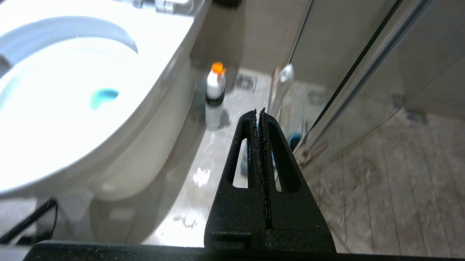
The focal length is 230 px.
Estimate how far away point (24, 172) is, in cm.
31.3
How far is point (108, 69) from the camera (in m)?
0.599
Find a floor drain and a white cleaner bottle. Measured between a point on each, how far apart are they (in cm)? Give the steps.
Floor drain: pixel (244, 81), depth ≈ 103.1 cm
White cleaner bottle: pixel (217, 75), depth ≈ 67.0 cm
Offset across the image ≈ 11.4 cm
Depth offset = 103.1 - 67.0 = 36.1 cm
Total distance = sqrt(offset across the image^2 + depth offset^2) = sqrt(11.4^2 + 36.1^2) = 37.9 cm
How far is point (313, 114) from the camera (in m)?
0.939
